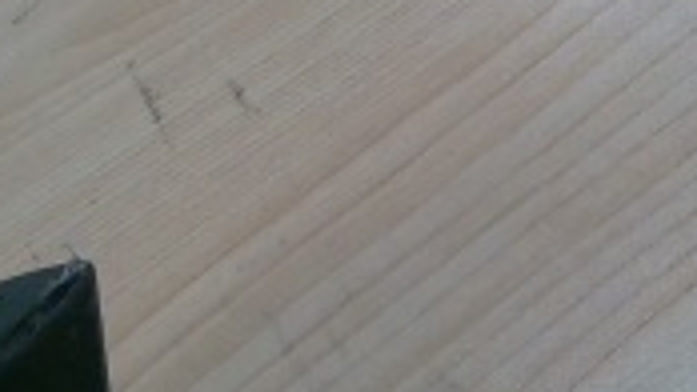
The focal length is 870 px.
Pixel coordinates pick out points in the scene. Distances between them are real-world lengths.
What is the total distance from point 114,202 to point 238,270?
4.6 centimetres

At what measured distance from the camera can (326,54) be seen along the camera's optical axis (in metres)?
0.222

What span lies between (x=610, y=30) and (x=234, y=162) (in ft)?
0.304

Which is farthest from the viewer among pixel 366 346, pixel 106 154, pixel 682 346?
pixel 106 154

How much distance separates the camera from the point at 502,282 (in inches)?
6.56

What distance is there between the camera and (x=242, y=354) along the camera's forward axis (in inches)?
7.11

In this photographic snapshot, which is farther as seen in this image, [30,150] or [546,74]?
[30,150]

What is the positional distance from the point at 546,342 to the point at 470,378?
16 millimetres

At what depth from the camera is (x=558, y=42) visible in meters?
0.196

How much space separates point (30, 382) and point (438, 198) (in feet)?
0.382

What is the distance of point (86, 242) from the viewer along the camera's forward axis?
0.216 metres

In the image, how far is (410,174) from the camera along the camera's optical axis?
0.190m

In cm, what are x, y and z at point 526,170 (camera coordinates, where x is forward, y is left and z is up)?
(17.9, -3.7, 0.5)

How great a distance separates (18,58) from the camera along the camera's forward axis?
27.1 centimetres

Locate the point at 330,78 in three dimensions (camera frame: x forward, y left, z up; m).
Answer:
(0.216, 0.004, 0.029)

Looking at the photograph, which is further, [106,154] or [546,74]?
[106,154]

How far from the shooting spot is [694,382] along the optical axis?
0.465 feet

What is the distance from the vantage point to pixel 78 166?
0.233 m

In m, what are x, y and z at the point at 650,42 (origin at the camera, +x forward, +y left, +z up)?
(0.186, -0.066, 0.033)

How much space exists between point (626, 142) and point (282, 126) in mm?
83

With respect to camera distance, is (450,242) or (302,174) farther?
(302,174)

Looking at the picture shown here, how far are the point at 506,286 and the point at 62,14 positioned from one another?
0.580ft

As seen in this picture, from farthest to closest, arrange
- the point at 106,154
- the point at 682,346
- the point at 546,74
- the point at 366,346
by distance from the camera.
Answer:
the point at 106,154 > the point at 546,74 > the point at 366,346 > the point at 682,346
